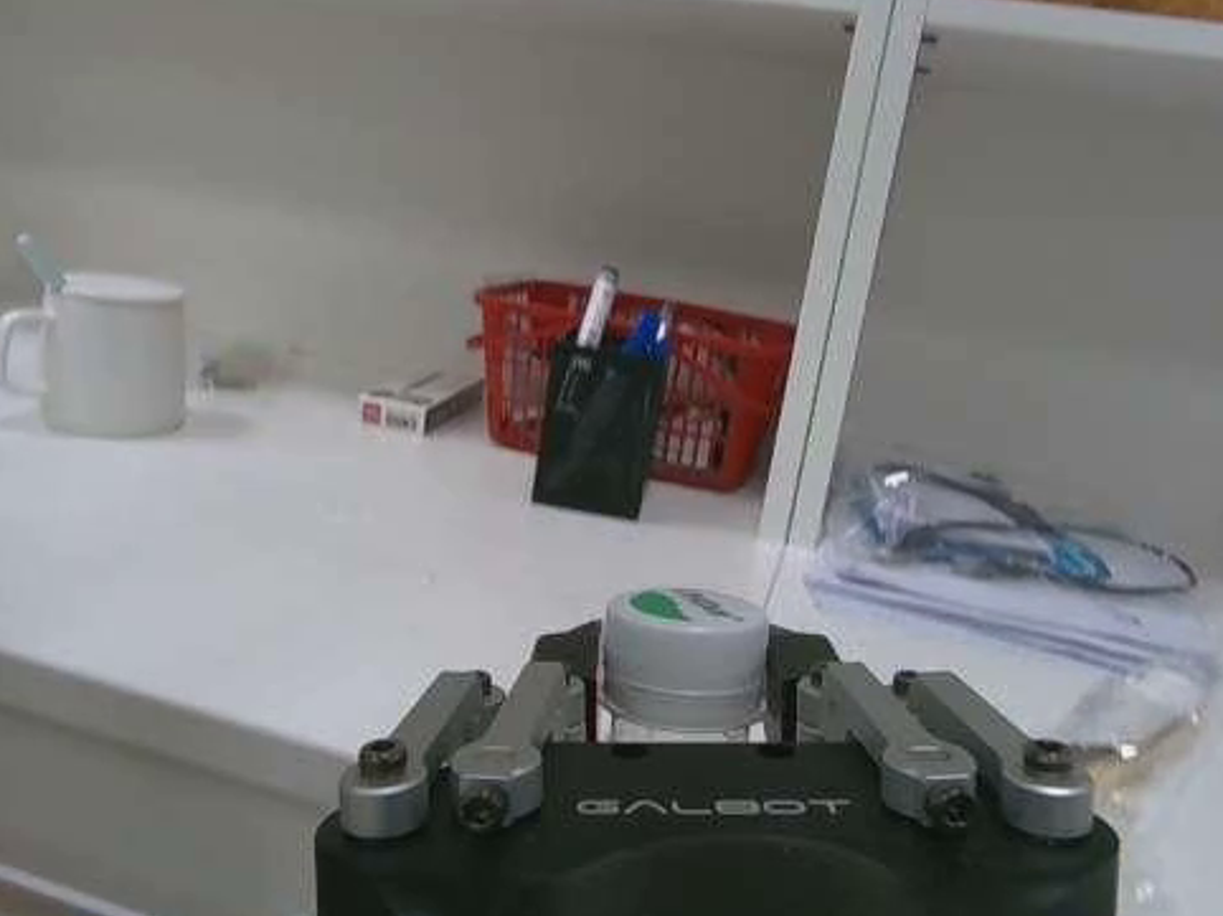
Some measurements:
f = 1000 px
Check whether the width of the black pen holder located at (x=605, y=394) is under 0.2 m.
yes
